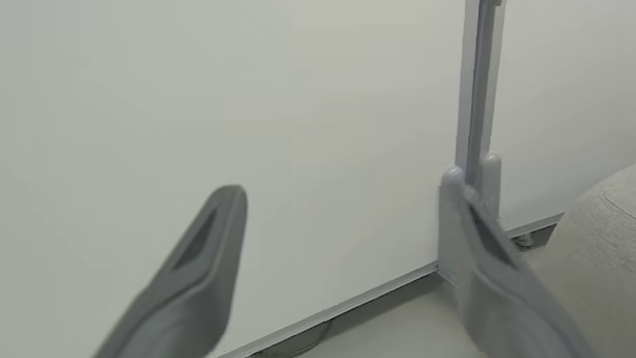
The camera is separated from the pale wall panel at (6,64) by 442 millimetres.
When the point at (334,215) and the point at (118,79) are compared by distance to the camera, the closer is the point at (118,79).
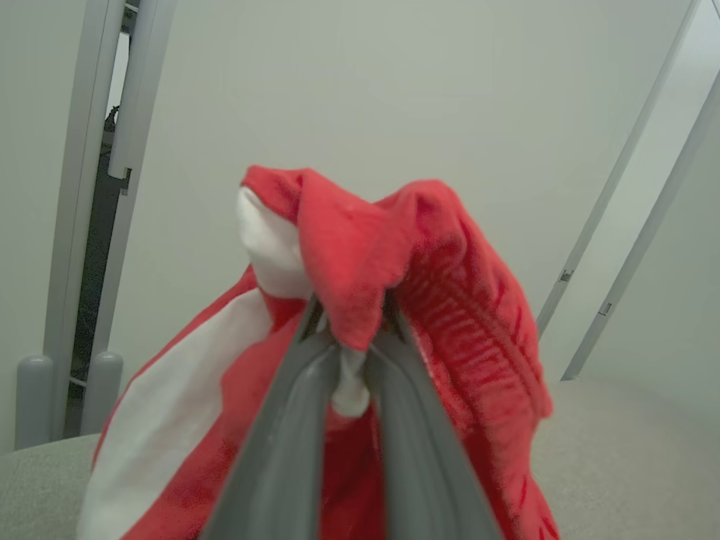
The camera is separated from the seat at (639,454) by 502 millimetres.
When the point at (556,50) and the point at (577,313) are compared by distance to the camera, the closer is the point at (556,50).
